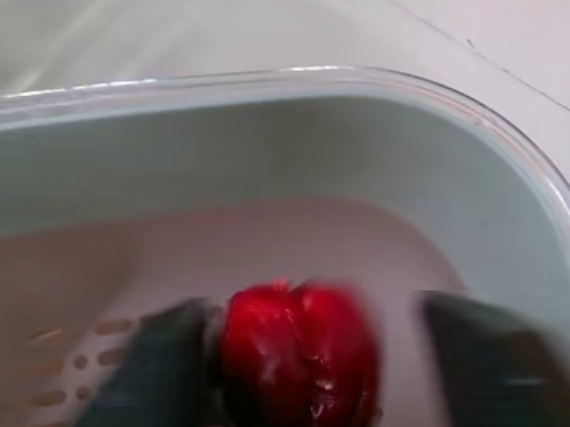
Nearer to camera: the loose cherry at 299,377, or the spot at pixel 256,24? the loose cherry at 299,377
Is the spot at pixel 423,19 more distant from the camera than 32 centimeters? no
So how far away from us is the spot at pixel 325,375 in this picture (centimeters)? approximately 8.1 centimeters
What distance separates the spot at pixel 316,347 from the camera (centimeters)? approximately 8.3 centimeters
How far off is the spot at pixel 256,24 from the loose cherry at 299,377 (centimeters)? approximately 18.4 centimeters
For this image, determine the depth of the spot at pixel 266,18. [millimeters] approximately 240 millimeters
